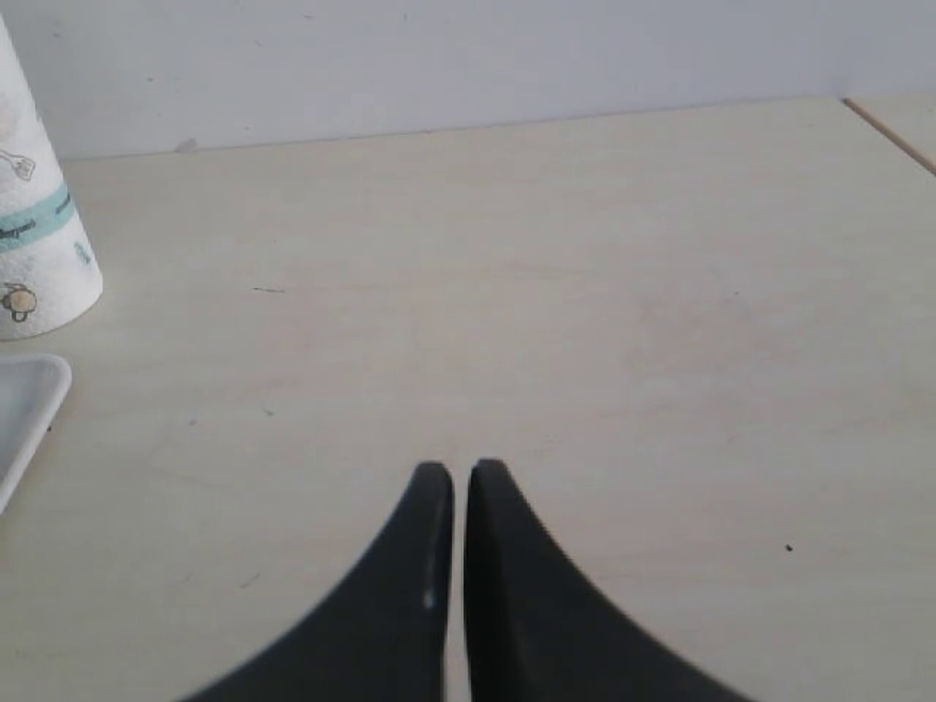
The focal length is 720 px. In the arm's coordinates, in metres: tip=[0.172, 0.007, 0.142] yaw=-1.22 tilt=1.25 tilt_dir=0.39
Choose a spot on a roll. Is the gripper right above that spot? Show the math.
Roll: at (37, 242)
Going straight down, the gripper lands: below the picture
Gap right in the picture ≈ -0.258 m
Gap up in the picture ≈ 0.284 m
Picture right, in the arm's axes = (cos(yaw), sin(yaw)) = (cos(-1.22), sin(-1.22)) = (0.344, -0.939)
Picture up, in the arm's axes = (-sin(yaw), cos(yaw)) = (0.939, 0.344)
Move = gap right × picture right + gap up × picture up = -0.258 × (0.344, -0.939) + 0.284 × (0.939, 0.344) = (0.178, 0.340) m
Target = tip + move = (0.172, 0.007) + (0.178, 0.340) = (0.350, 0.347) m
Distance to move = √(0.178² + 0.340²) = 0.384 m
Lined up (within 0.02 m)? 0.384 ≥ 0.02, so no
